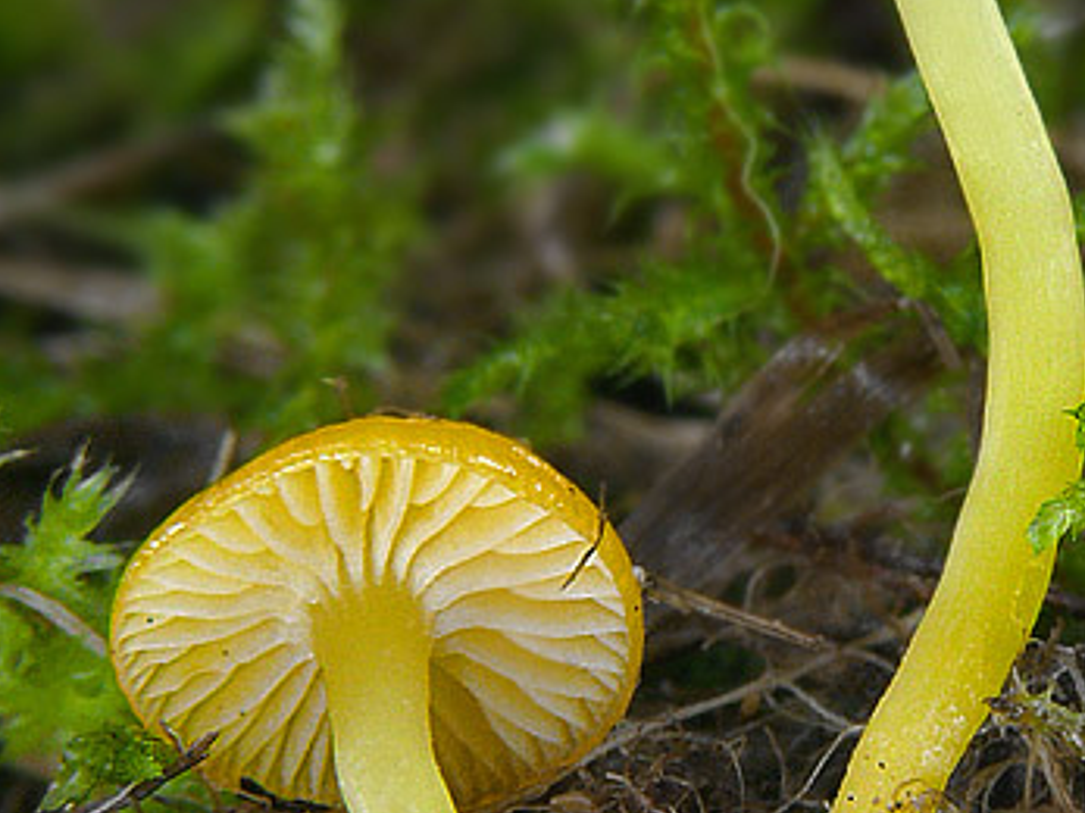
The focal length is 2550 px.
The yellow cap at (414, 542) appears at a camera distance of 7.1 cm.
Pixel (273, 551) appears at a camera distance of 7.0 cm.
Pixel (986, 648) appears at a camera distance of 7.0 cm.
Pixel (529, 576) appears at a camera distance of 7.2 cm.
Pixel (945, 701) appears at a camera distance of 7.0 cm.
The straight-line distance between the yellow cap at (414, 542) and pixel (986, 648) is 1.6 cm.
